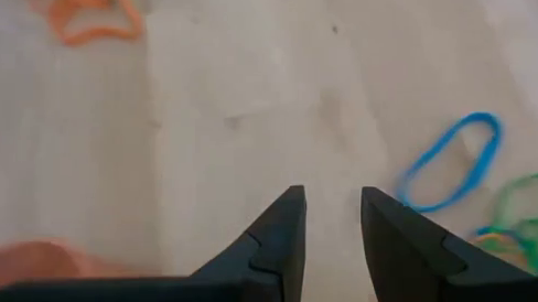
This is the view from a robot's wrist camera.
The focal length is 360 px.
the small orange plastic basket at (29, 260) left/right of gripper	left
the small orange plastic basket at (29, 260) depth	15 cm
the small orange plastic basket at (29, 260) vertical misalignment, end effector frame	down: 4 cm
